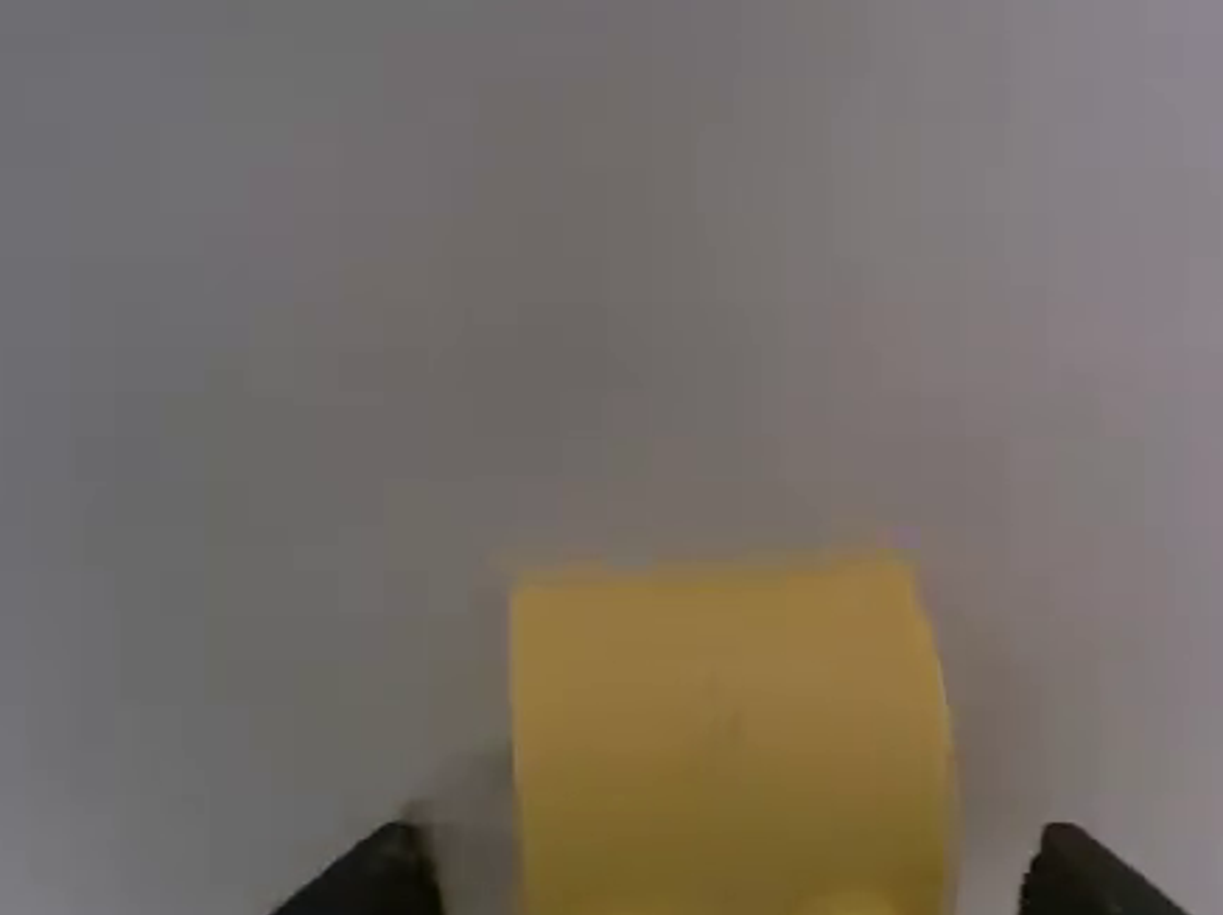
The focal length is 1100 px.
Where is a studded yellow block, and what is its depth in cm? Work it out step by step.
Position in the image: (731, 776)
Edges: (519, 866), (955, 851)
Apparent span = √((955 − 519)² + (866 − 851)²) = 436 px
Physical span ≈ 3.1 cm
Distance from the camera = focal length × physical span ÷ apparent span = 1100 × 3.1 ÷ 436 = 7.8 cm
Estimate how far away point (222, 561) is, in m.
0.09
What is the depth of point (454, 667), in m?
0.09
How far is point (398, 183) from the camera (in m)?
0.08
